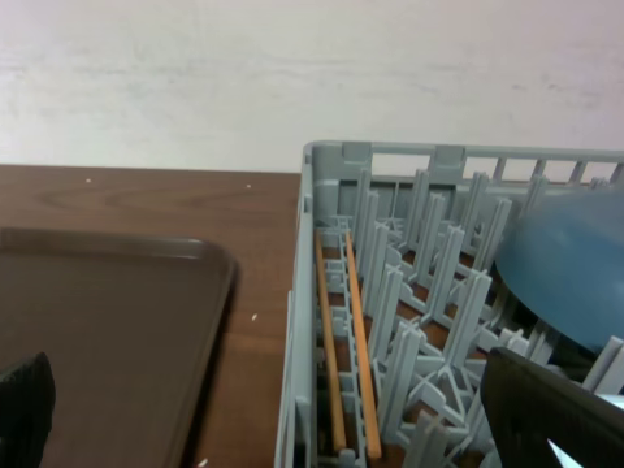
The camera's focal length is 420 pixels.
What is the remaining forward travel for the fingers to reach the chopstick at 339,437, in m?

About 0.097 m

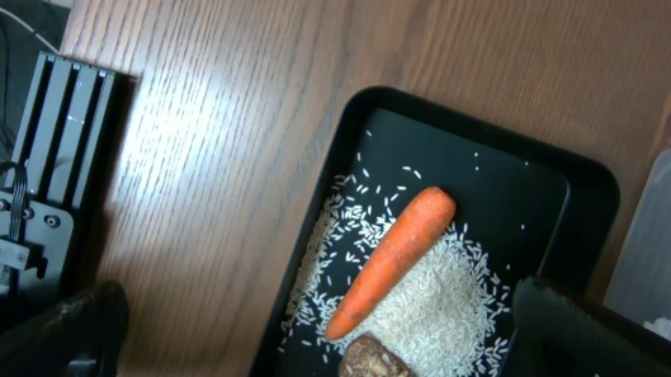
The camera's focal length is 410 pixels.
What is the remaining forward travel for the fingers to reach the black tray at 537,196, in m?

About 0.184 m

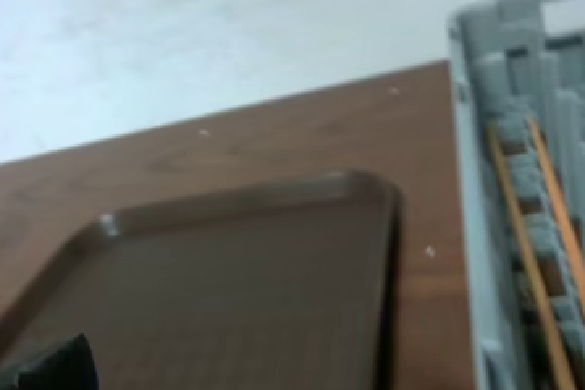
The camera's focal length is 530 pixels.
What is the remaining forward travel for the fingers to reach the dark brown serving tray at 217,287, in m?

About 0.237 m

